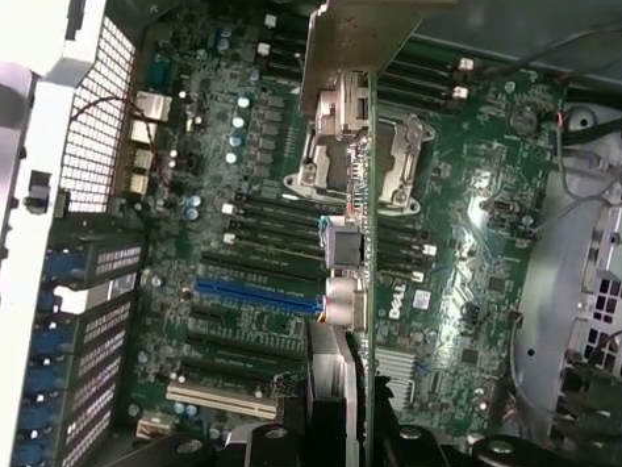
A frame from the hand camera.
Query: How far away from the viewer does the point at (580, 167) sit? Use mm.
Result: 404
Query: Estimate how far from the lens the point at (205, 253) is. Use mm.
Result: 380
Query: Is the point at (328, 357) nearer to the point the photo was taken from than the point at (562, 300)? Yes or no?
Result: yes
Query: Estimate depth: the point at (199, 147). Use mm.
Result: 379
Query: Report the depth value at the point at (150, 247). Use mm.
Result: 382
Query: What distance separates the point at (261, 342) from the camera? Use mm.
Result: 386
